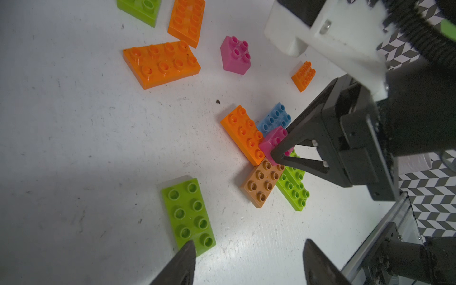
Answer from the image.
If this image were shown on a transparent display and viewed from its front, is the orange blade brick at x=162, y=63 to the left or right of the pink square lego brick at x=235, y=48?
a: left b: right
a
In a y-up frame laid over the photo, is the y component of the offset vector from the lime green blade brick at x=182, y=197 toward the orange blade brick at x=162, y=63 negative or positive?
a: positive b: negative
a
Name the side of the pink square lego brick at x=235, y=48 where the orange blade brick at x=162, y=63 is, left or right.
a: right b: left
b
